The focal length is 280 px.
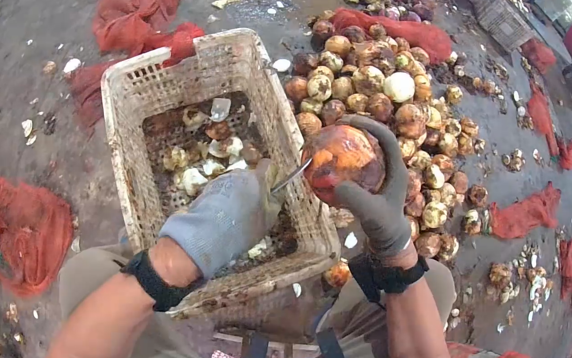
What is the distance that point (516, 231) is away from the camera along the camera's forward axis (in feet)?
2.958

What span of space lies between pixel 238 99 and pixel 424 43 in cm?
77.5

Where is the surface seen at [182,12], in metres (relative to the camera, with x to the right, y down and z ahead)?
(-0.371, -0.636, 0.858)

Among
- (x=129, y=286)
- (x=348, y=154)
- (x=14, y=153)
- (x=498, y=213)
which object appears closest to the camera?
(x=129, y=286)

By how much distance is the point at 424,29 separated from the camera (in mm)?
912

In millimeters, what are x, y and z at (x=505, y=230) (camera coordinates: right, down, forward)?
(937, 199, 880)

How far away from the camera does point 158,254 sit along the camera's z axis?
0.754 feet

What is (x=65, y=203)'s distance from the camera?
0.627 metres

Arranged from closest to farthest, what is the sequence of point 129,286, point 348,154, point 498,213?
point 129,286
point 348,154
point 498,213

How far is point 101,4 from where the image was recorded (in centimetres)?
79.8

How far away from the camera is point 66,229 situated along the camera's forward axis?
604 millimetres

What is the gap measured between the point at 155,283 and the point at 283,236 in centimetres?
51.2

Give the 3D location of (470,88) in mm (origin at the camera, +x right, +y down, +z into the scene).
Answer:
(857, -419, 1019)

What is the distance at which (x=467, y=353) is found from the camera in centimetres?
60.5

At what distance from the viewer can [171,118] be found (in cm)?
73.4

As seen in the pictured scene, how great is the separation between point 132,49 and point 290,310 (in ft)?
3.037

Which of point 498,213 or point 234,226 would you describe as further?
point 498,213

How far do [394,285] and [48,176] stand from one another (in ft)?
3.174

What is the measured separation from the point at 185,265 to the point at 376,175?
0.672 feet

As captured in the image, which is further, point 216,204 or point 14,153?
point 14,153

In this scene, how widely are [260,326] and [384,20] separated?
112.6 centimetres

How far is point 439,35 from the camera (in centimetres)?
94.0
